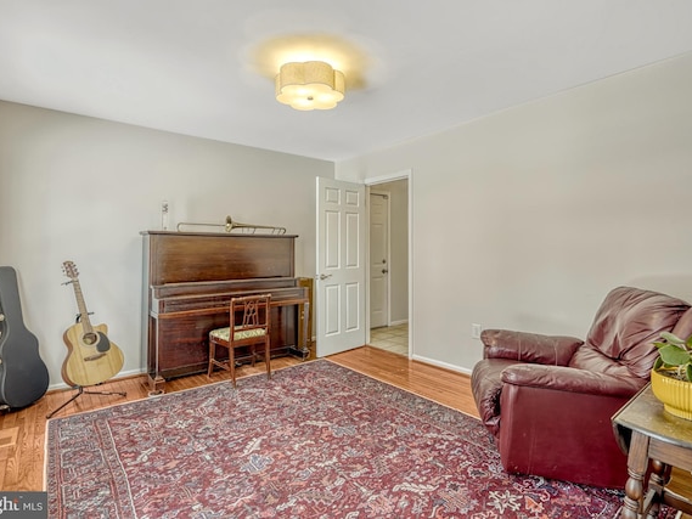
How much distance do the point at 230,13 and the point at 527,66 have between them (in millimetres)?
1823

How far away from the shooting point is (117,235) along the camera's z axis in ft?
11.5

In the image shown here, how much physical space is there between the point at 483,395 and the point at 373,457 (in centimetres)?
71

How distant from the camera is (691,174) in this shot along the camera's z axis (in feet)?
7.44

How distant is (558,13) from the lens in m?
1.87

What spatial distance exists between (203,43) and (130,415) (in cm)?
249

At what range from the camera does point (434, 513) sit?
1.68m

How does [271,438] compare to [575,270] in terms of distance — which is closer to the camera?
[271,438]

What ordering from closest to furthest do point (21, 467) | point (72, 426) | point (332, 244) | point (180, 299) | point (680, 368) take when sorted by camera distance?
point (680, 368) → point (21, 467) → point (72, 426) → point (180, 299) → point (332, 244)

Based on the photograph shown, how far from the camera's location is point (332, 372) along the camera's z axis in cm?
361

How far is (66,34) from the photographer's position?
2.10m

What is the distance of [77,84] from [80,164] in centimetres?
85

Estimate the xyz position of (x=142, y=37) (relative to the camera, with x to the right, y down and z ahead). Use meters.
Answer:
(-1.11, -1.22, 2.11)

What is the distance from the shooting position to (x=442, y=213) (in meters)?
3.75

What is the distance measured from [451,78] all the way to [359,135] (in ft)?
4.74

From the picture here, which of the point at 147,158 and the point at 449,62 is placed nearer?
the point at 449,62

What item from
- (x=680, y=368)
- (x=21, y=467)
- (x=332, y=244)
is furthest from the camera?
(x=332, y=244)

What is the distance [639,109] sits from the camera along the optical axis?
8.07 feet

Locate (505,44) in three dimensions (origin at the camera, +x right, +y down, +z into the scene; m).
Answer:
(0.91, -1.23, 2.16)

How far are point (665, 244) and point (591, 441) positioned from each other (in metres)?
1.42

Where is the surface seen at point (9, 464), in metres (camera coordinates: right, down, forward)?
(-1.83, 1.12, 2.10)

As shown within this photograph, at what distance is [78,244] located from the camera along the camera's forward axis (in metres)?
3.33

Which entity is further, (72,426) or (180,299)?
(180,299)
